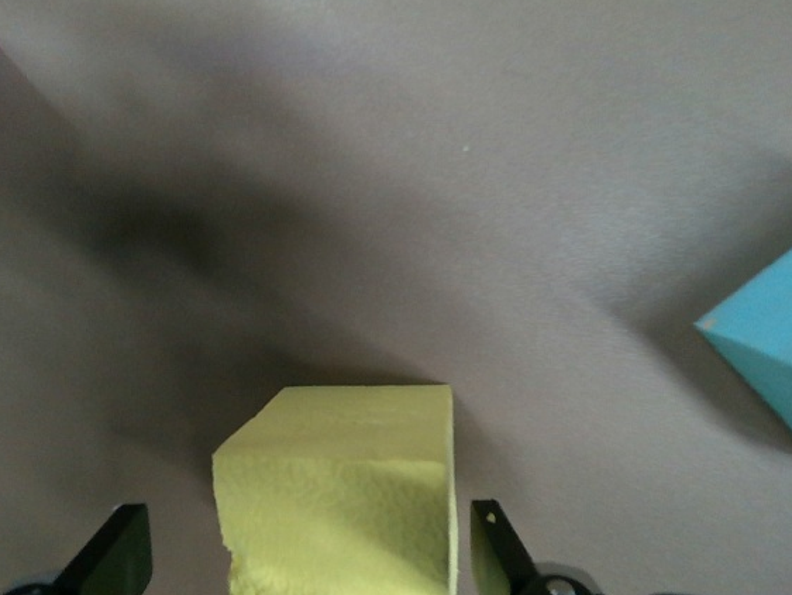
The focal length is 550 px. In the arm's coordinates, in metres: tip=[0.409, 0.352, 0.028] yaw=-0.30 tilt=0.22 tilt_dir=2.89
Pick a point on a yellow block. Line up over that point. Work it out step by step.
Yellow block: at (341, 515)
Going straight down, the gripper lands at: (311, 509)
Offset right in the image: about 0.017 m
Offset up in the image: about 0.019 m
Image right, in the arm's axes = (cos(yaw), sin(yaw)) = (cos(-0.30), sin(-0.30)) = (0.955, -0.296)
Image up, in the arm's axes = (-sin(yaw), cos(yaw)) = (0.296, 0.955)
Move = offset right * image right + offset up * image up = 0.017 * (0.955, -0.296) + 0.019 * (0.296, 0.955) = (0.022, 0.013) m
New position = tip + move = (0.409, 0.352) + (0.022, 0.013) = (0.431, 0.365) m
Length of the move = sqrt(0.022^2 + 0.013^2) = 0.026 m
Lined up to begin with (within 0.02 m)? 0.026 >= 0.02, so no
